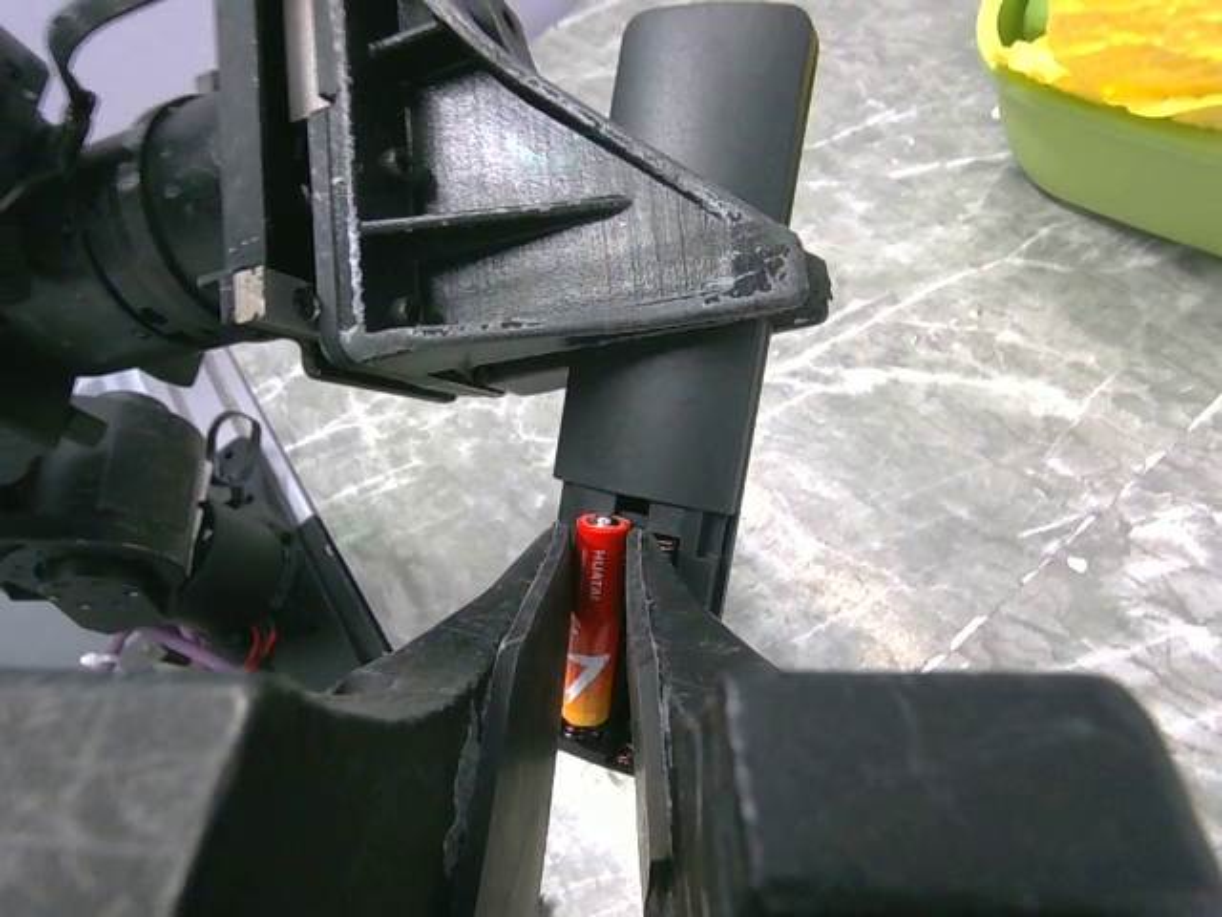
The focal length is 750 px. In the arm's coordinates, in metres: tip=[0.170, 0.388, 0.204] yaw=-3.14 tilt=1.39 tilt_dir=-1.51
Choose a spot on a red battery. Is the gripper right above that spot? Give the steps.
Red battery: at (596, 625)
Where the gripper would land: (598, 547)
Error right in the picture ≈ -0.001 m
Error up in the picture ≈ -0.015 m
Picture right, in the arm's axes = (cos(yaw), sin(yaw)) = (cos(-3.14), sin(-3.14)) = (-1.000, -0.002)
Picture up, in the arm's axes = (-sin(yaw), cos(yaw)) = (0.002, -1.000)
Move = error right * picture right + error up * picture up = -0.001 * (-1.000, -0.002) + (-0.015) * (0.002, -1.000) = (0.001, 0.015) m
Target = tip + move = (0.170, 0.388) + (0.001, 0.015) = (0.171, 0.403) m
Distance to move = sqrt(0.001^2 + 0.015^2) = 0.015 m
Lined up (within 0.02 m)? 0.015 < 0.02, so yes
